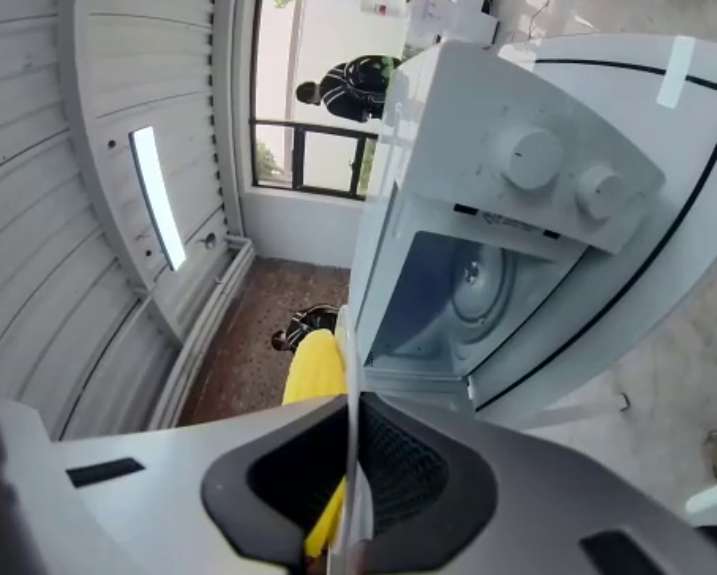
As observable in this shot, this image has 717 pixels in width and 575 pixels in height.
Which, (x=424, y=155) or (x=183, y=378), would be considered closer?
(x=424, y=155)

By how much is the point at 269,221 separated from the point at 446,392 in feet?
12.004

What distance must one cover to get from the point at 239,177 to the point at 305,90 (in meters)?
1.838

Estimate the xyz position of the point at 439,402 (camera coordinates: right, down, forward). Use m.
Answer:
(0.141, 0.201, 0.383)

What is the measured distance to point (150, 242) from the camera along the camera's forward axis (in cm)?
186.6

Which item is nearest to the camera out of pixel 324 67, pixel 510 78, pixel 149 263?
pixel 510 78

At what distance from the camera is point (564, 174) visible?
0.425ft

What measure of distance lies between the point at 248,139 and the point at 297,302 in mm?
2445

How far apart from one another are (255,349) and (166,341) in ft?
3.493

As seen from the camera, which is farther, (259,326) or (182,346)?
(259,326)

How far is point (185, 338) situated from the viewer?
8.073 feet

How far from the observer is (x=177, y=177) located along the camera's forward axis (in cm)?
204.6

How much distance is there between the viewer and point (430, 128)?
12.8cm

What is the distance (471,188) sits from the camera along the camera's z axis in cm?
15.2

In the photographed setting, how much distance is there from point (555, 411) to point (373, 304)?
0.291 metres

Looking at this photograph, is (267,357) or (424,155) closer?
(424,155)

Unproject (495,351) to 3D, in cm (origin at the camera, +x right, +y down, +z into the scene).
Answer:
(23.4, 11.1, 37.0)

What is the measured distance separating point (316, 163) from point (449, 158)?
349.7cm

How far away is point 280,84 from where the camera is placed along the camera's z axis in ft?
7.884

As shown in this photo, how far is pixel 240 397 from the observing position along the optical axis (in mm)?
2380

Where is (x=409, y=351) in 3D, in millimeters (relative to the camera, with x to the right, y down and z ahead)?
(98, 124, 445)

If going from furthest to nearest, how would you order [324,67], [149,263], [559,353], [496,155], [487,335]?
[324,67] → [149,263] → [487,335] → [559,353] → [496,155]

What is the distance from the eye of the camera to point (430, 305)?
51.7 cm
